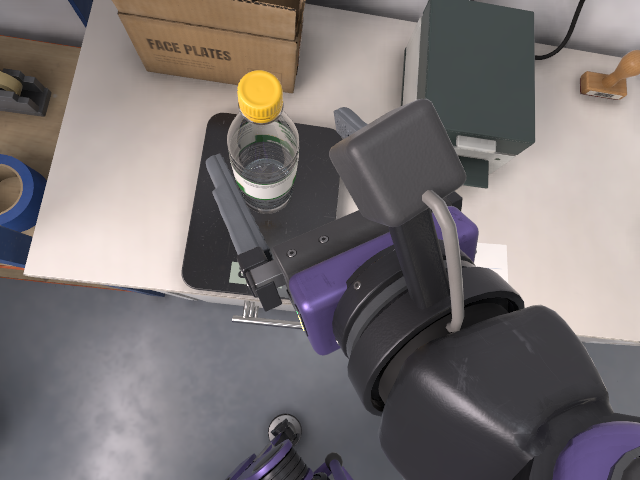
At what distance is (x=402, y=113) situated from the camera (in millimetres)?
94

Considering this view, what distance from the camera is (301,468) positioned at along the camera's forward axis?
0.70 m

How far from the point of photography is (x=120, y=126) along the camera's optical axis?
505mm

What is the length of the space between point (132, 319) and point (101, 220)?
0.78m

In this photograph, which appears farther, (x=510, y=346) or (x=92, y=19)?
(x=92, y=19)

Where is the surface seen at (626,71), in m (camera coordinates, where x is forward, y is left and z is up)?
(0.531, -0.399, 0.219)

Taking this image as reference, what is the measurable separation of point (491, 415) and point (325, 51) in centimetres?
54.6

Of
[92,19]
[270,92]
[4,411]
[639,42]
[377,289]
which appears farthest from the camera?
[4,411]

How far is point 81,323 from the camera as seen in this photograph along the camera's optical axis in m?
1.15

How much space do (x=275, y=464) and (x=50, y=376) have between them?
79.5cm

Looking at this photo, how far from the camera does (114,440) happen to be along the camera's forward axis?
1.10 m

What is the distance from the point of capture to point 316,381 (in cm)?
118.8

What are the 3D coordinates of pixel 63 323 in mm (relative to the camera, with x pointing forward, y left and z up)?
(1147, 721, -235)

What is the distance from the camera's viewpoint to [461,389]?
10.7 centimetres

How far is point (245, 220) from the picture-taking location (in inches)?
8.28

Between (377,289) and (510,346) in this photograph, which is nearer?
(510,346)

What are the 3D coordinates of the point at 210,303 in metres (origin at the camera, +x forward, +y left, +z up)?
(1.200, 0.322, -0.187)

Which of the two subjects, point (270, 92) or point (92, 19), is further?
point (92, 19)

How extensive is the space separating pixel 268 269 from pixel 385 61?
0.47 meters

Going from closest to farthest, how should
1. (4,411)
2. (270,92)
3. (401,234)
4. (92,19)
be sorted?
1. (401,234)
2. (270,92)
3. (92,19)
4. (4,411)

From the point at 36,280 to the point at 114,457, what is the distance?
51.7 cm

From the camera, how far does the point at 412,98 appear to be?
490 millimetres

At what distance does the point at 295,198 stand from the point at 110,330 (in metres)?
0.92
